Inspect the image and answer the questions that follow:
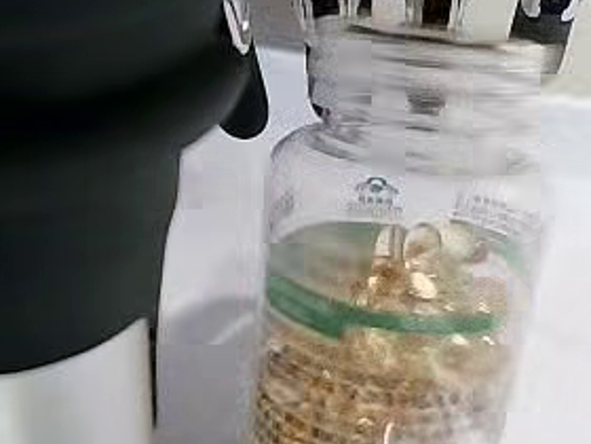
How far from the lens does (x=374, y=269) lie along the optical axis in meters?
0.103

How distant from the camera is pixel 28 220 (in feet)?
0.154

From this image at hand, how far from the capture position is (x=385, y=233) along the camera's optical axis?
10.3 centimetres

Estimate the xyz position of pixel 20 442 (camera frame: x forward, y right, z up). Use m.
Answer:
(0.057, -0.022, -0.018)

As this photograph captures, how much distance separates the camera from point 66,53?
0.144ft

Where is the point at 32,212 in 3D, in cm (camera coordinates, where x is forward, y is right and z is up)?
(4.6, -1.7, 0.1)

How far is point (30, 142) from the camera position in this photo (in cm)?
4.5

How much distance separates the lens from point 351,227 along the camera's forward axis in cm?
10.3

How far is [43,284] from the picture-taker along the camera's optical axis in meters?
0.049

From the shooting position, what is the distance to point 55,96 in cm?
4.5
